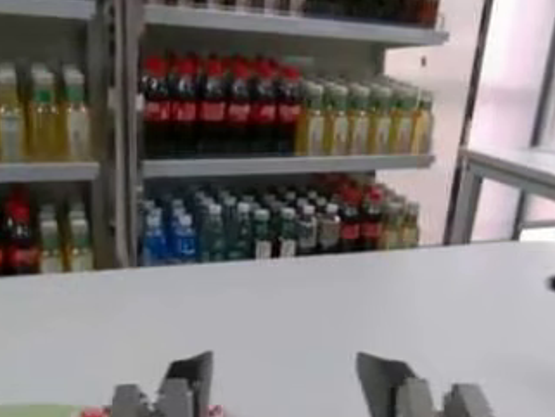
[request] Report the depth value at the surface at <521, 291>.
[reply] I'd estimate 2.1 ft.
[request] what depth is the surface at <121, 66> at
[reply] Maybe 3.9 ft.
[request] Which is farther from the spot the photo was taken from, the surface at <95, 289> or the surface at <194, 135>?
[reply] I think the surface at <194, 135>.
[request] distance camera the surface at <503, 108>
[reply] I'd estimate 8.6 ft.
